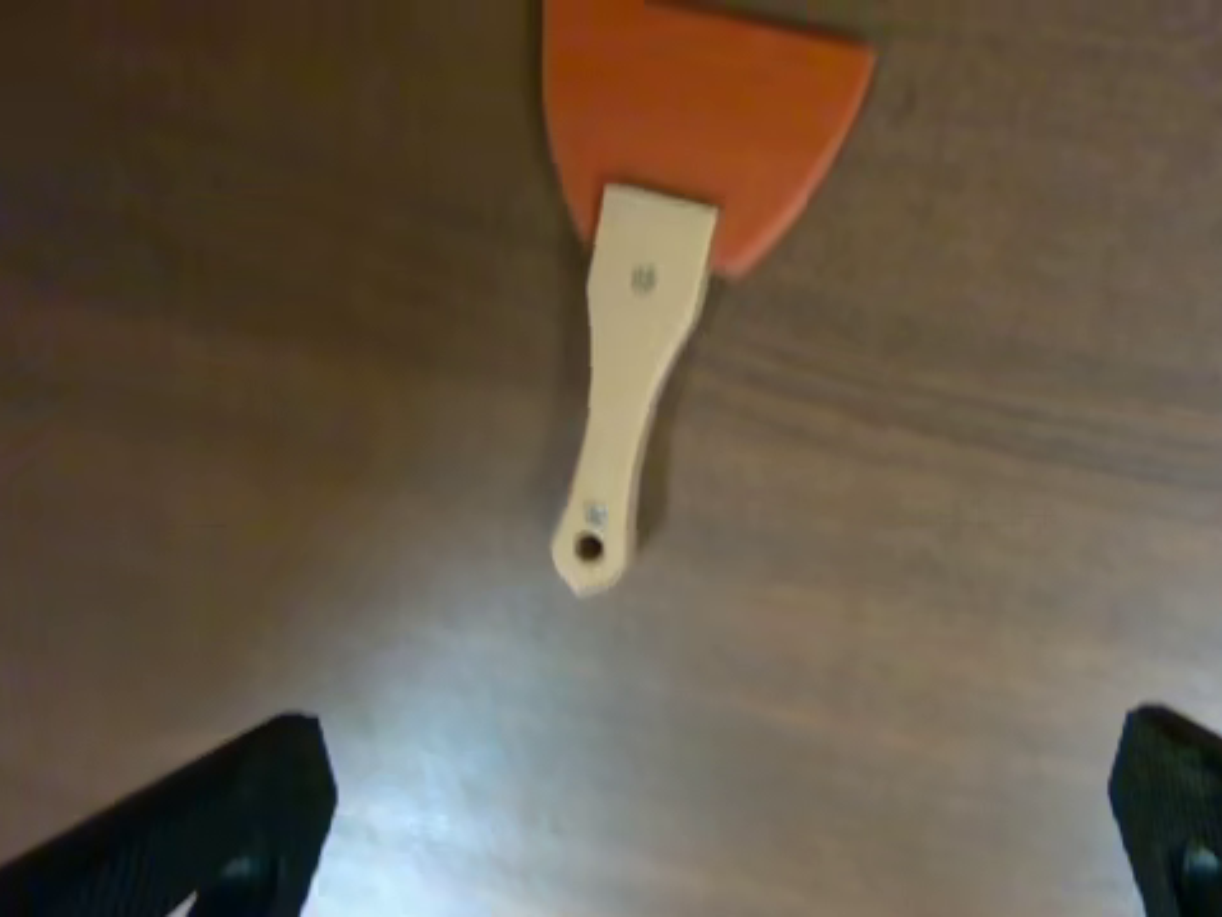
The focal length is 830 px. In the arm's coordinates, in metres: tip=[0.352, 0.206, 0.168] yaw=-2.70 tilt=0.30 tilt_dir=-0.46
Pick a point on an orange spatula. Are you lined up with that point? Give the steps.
Orange spatula: at (701, 100)
Going straight down, the gripper lands at: (829, 447)
Offset right in the image ~ -0.040 m
Offset up in the image ~ 0.103 m
Image right, in the arm's axes = (cos(yaw), sin(yaw)) = (cos(-2.70), sin(-2.70)) = (-0.904, -0.427)
Image up, in the arm's axes = (-sin(yaw), cos(yaw)) = (0.427, -0.904)
Move = offset right * image right + offset up * image up = -0.040 * (-0.904, -0.427) + 0.103 * (0.427, -0.904) = (0.080, -0.076) m
New position = tip + move = (0.352, 0.206) + (0.080, -0.076) = (0.432, 0.130) m
Length of the move = sqrt(0.080**2 + (-0.076)**2) = 0.110 m
Lined up (within 0.02 m)? 0.110 >= 0.02, so no
